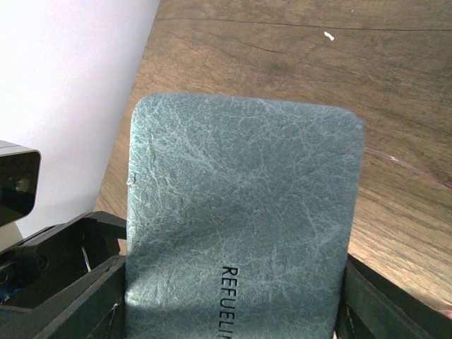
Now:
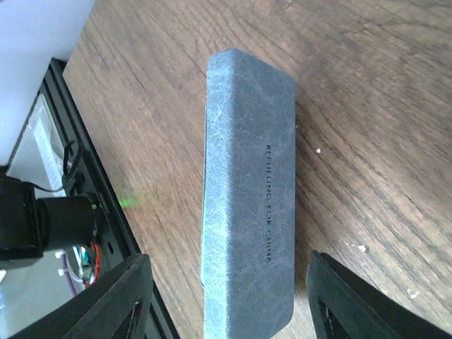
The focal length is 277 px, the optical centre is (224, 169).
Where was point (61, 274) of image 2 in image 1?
out of view
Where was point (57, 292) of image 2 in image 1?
out of view
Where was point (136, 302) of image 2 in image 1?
on the gripper
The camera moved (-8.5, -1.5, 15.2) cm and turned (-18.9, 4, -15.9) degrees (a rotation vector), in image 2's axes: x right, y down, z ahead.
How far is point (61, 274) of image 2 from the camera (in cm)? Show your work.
Same point in image 1: out of view, so can't triangulate
Depth by eye ≈ 39.6 cm
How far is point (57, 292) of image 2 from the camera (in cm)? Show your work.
Same point in image 1: out of view, so can't triangulate
Depth by eye ≈ 42.1 cm
